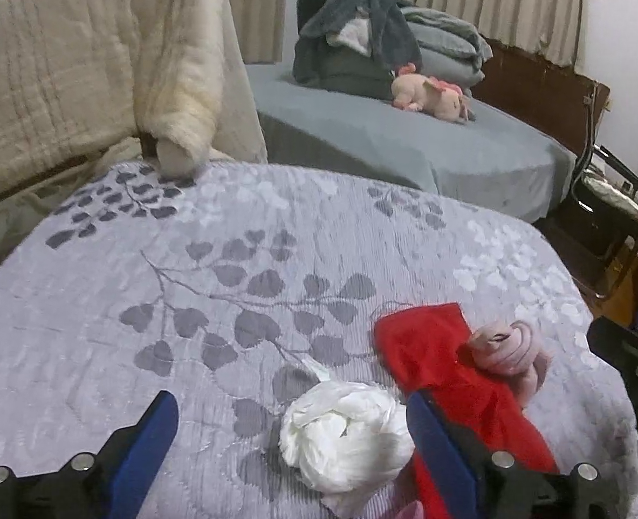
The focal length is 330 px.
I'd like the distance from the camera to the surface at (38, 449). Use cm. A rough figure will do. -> 10 cm
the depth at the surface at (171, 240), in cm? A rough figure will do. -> 25 cm
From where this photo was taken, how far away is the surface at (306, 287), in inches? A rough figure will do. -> 9 in
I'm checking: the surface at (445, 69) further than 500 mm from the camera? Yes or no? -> yes
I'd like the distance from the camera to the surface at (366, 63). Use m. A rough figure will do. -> 1.18 m
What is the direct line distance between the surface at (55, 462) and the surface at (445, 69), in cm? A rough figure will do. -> 152 cm
